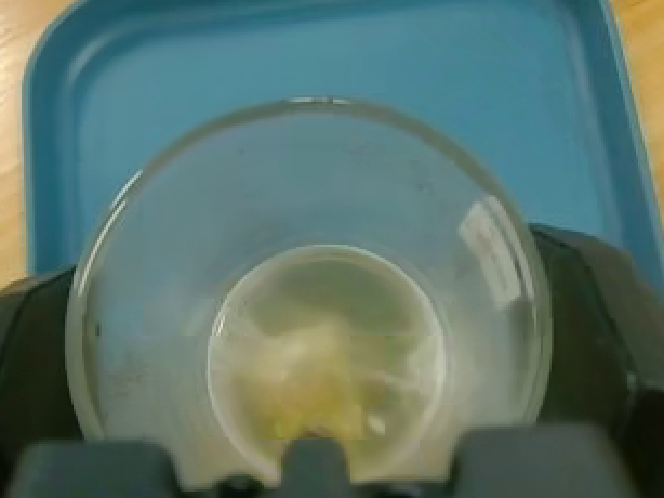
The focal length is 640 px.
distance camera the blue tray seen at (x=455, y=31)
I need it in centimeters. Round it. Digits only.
20

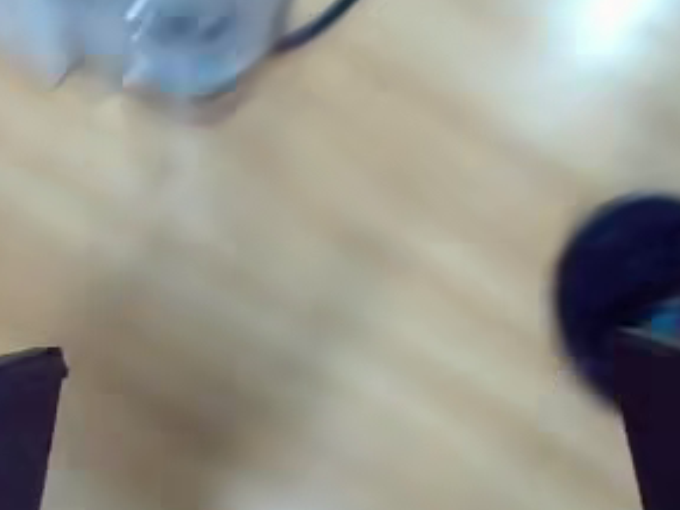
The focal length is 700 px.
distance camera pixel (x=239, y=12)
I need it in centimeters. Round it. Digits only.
27

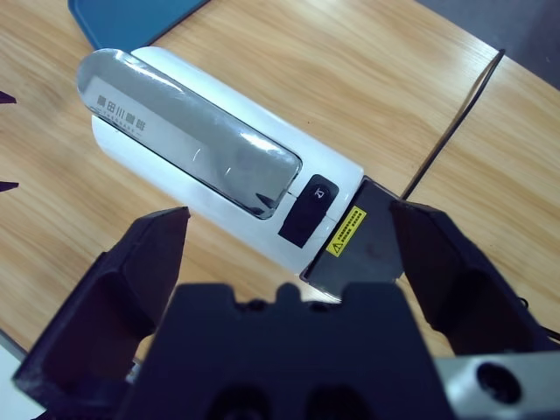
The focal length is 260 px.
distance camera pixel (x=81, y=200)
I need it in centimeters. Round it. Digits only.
41

